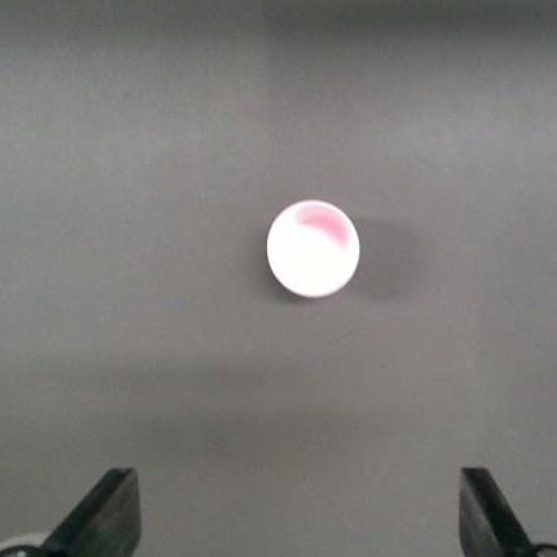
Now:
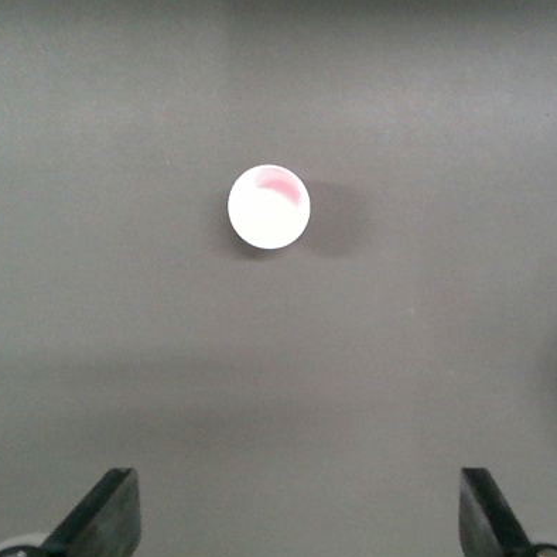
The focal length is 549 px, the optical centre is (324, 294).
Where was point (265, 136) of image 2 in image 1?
[309, 168]
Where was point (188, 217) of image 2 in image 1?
[224, 255]
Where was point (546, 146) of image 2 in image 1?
out of view
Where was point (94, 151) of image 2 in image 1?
[124, 184]
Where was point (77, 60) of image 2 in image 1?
[109, 87]
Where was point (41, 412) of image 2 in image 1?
[62, 462]
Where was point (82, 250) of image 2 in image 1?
[110, 290]
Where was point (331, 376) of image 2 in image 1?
[378, 434]
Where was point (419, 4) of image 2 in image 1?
[482, 23]
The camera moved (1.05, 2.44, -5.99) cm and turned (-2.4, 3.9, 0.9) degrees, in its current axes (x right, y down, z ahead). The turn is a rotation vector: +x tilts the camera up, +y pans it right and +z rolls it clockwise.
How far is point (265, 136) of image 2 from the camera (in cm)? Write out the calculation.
Match in image 1: (309, 168)
Lens distortion: small
Without the rotation = (309, 168) rotated by (2.4, -3.9, -0.9) degrees = (269, 143)
Parallax in y = 143 − 136 = 7 px, too small to triangulate
Estimated depth ≈ 57.2 cm
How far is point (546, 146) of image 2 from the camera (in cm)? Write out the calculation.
Match in image 1: out of view, so can't triangulate
Estimated depth ≈ 57.7 cm
